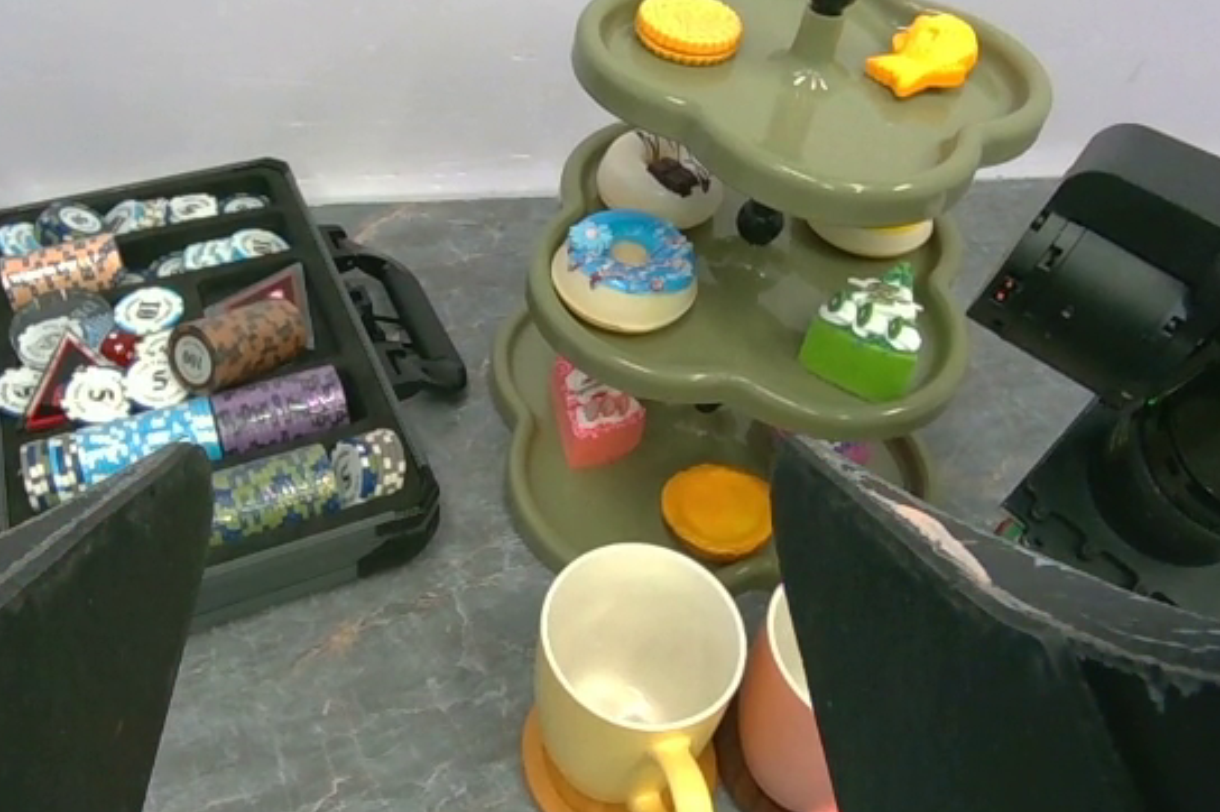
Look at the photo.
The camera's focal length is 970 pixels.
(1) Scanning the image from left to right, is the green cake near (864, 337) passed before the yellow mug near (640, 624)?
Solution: No.
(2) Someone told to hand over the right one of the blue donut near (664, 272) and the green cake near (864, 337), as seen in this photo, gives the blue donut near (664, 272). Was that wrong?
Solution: Yes.
